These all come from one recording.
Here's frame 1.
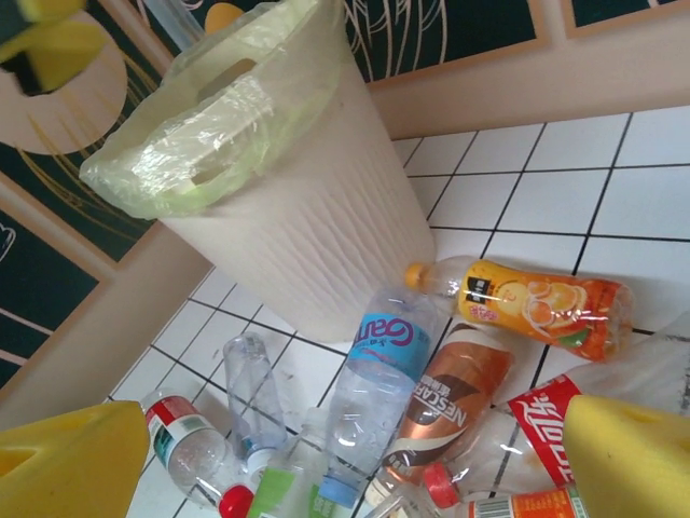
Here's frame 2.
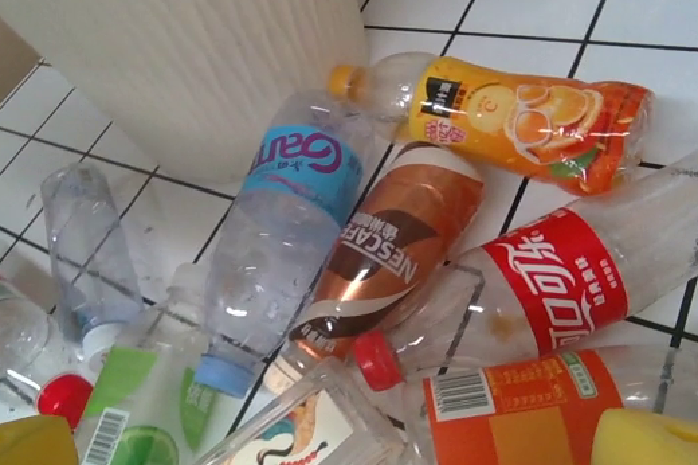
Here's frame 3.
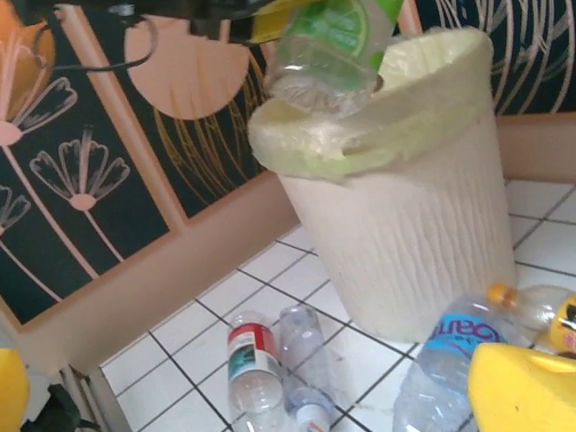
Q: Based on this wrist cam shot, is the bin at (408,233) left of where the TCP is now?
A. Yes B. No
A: B
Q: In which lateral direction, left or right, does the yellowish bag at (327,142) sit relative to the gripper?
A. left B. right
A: B
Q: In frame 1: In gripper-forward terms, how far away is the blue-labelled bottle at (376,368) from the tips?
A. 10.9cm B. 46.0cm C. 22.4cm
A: C
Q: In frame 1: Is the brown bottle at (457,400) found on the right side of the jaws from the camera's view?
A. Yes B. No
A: A
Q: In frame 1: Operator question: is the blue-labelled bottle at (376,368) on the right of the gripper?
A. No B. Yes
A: B
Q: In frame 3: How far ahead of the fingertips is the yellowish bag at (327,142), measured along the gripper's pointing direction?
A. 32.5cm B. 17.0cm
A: A
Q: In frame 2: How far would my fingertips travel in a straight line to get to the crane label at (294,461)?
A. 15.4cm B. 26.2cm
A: A
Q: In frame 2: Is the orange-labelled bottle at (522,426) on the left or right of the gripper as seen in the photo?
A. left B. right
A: B
